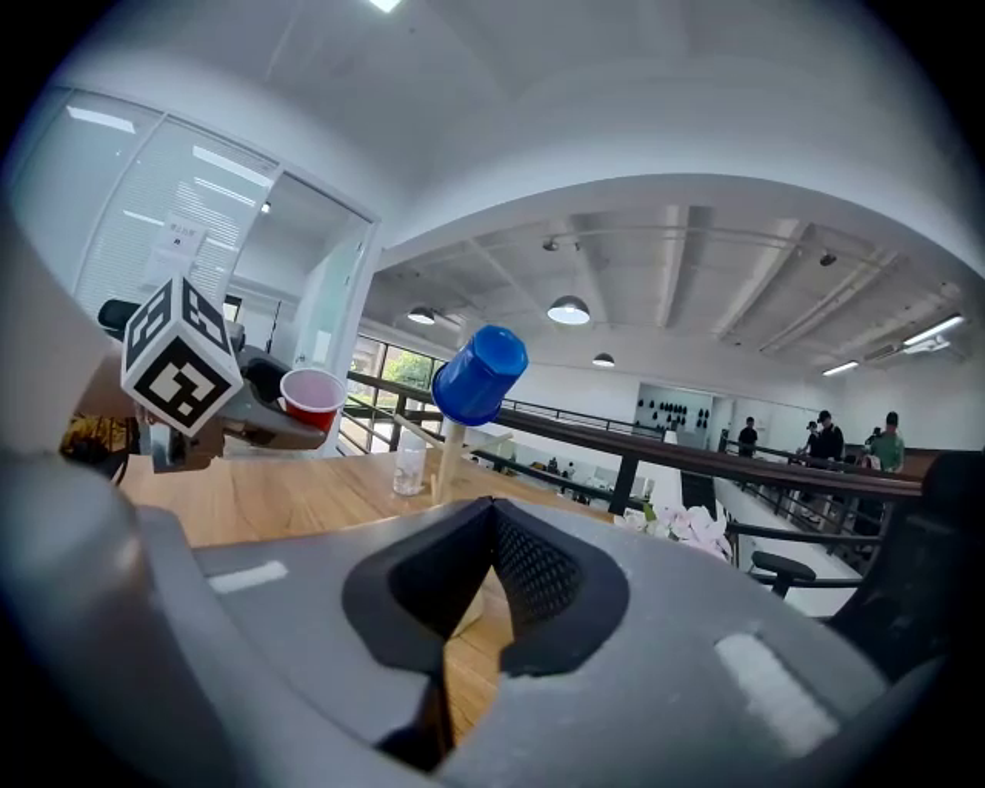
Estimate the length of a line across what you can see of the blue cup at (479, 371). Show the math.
Actual size: about 9.0 cm
Endpoints: (452, 419), (505, 329)
Size in pixels = sqrt((505 - 452)^2 + (419 - 329)^2) = 104 px
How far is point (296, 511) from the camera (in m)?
0.315
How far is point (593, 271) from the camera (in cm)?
373.9
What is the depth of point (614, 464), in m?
5.590
